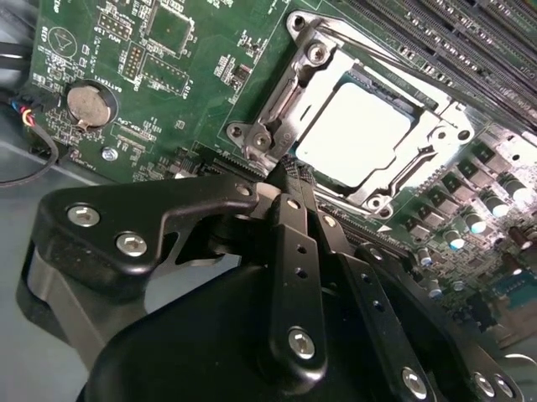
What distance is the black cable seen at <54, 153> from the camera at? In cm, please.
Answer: 15.9 cm
